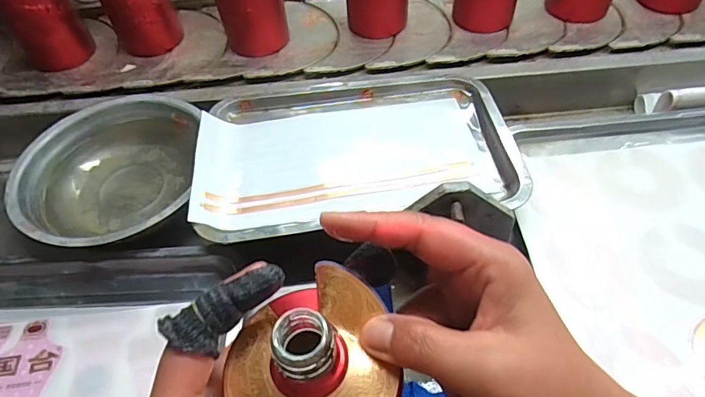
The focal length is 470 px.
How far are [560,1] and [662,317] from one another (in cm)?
43.8

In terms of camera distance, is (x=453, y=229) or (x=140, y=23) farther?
(x=140, y=23)

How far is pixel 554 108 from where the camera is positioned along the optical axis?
2.001 ft

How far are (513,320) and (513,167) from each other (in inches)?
10.39

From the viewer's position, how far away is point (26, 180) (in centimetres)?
47.8

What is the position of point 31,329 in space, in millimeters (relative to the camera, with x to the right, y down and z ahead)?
(-287, 117, 418)

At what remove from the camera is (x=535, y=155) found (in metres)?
0.51

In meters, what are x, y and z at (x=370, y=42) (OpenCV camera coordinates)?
(0.024, -0.209, 0.630)

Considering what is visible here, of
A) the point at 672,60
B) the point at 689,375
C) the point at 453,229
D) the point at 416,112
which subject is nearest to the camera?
the point at 453,229

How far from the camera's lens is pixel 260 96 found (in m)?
0.53

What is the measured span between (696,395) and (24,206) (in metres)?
0.61

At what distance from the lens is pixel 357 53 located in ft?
2.01

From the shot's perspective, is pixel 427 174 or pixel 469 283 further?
pixel 427 174

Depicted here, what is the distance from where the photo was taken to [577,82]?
1.948 ft

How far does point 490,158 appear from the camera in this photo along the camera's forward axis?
457 millimetres

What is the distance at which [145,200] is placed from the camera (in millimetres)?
507

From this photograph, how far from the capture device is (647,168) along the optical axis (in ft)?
1.62

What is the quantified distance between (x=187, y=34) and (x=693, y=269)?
656 millimetres

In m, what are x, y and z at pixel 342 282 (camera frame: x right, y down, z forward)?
(-0.005, 0.039, 0.218)

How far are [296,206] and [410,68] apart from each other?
0.827 feet

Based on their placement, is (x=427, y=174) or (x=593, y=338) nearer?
(x=593, y=338)

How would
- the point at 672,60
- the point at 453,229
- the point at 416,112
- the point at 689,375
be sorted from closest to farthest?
1. the point at 453,229
2. the point at 689,375
3. the point at 416,112
4. the point at 672,60

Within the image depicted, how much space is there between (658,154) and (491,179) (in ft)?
0.71
